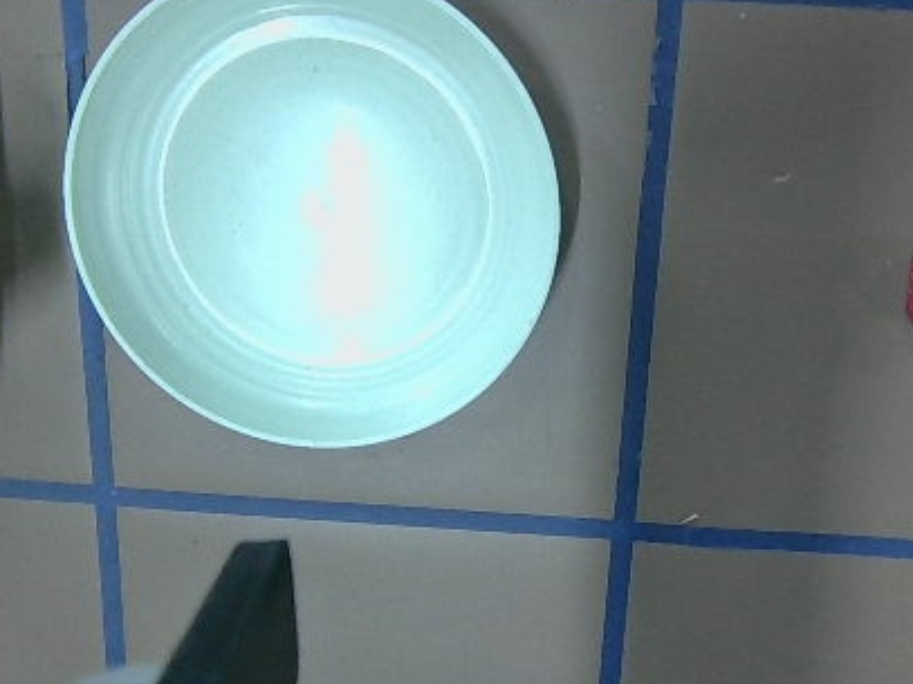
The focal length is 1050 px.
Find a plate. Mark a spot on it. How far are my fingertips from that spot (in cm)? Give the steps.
Where the fingertips would meet: pixel (607, 560), depth ≈ 15.9 cm
Plate: pixel (312, 187), depth ≈ 42.9 cm
Ahead = object depth − fingertip depth = 42.9 − 15.9 = 27.0 cm
Right of the fingertips ≈ -10.1 cm
Down from the fingertips ≈ -8.7 cm
Distance = √(ahead² + right² + down²) = √(27.0² + (-10.1)² + (-8.7)²) = 30.1 cm
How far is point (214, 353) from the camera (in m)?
0.443
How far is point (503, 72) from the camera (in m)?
0.396
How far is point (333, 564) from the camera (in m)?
0.485
